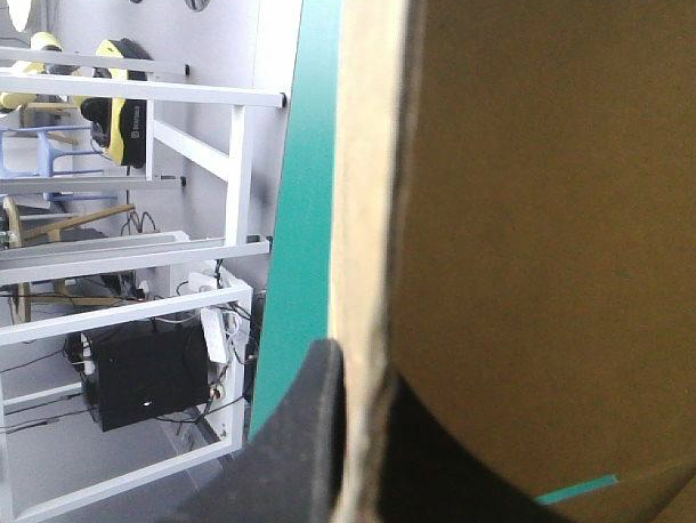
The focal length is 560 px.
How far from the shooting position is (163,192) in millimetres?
3101

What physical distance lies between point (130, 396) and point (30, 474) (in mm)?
771

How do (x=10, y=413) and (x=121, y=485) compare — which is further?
(x=10, y=413)

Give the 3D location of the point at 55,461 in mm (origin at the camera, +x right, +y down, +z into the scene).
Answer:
(-1358, 928, 2688)

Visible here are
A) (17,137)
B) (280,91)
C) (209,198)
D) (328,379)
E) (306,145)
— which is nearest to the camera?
(328,379)

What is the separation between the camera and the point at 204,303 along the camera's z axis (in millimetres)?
2153

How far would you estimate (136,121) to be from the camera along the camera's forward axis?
2.949m

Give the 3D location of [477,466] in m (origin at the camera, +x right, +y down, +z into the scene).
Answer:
(0.016, 0.026, 0.073)

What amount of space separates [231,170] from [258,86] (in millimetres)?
348

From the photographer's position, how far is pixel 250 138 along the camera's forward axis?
2059 mm

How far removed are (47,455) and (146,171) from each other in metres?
1.461

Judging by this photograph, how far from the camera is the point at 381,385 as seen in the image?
0.310 ft

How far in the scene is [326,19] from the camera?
43.7cm

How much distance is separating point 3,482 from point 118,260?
0.813 m

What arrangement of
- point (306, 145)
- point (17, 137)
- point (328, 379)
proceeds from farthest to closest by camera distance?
point (17, 137) → point (306, 145) → point (328, 379)

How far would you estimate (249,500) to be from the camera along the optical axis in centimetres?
6.6

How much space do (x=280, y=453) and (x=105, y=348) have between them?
2.315m

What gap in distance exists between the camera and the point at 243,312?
225.3 cm

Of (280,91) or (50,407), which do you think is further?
(50,407)

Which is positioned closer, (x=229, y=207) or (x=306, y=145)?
(x=306, y=145)

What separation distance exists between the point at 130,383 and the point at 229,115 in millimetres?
1148

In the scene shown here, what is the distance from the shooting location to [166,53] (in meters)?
2.894

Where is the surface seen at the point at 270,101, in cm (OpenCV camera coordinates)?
(-27.8, -58.0, 200.9)
